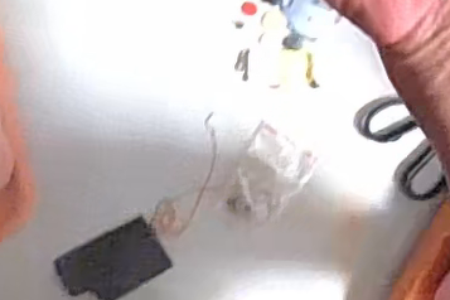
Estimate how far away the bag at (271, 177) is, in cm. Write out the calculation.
Endpoints: (291, 133), (248, 219)
Real size ≈ 8.6 cm
Size in the image = √((291 − 248)² + (219 − 133)²) = 96 px
Focal length ≈ 710 px
Depth = focal length × real size ÷ size in the image = 710 × 8.6 ÷ 96 = 63.6 cm
